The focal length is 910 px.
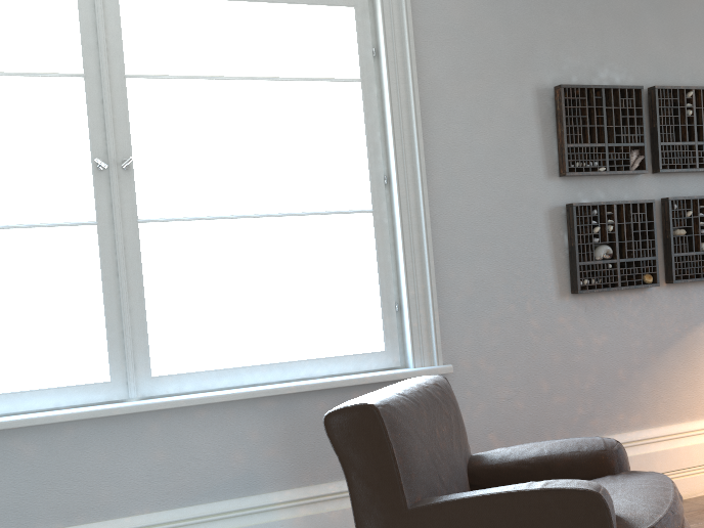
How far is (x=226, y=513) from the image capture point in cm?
349

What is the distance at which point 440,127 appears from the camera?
3.97m

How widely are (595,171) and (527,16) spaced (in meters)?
0.77

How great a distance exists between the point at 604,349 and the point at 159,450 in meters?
2.08

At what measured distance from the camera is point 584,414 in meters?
4.13

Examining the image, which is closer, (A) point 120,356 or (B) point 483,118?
(A) point 120,356

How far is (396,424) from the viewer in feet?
8.19

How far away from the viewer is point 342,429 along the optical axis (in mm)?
2491

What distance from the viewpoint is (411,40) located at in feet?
12.8

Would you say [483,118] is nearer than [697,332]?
Yes

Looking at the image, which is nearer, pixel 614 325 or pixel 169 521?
pixel 169 521

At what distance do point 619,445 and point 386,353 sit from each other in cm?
119

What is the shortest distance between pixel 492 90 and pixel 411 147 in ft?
1.66

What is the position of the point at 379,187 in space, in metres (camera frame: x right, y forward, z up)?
(0.12, 3.88, 0.32)

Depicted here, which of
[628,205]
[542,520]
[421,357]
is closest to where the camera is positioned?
[542,520]

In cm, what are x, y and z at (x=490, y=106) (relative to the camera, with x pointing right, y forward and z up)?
(62, 407, 70)

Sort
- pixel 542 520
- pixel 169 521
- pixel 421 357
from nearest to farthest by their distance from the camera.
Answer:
pixel 542 520 → pixel 169 521 → pixel 421 357

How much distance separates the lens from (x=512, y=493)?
2328 mm

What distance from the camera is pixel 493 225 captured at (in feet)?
13.2

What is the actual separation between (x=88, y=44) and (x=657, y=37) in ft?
8.78

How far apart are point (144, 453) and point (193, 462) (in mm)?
188

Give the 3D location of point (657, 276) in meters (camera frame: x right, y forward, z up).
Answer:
(1.45, 4.26, -0.06)

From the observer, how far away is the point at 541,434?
404 cm
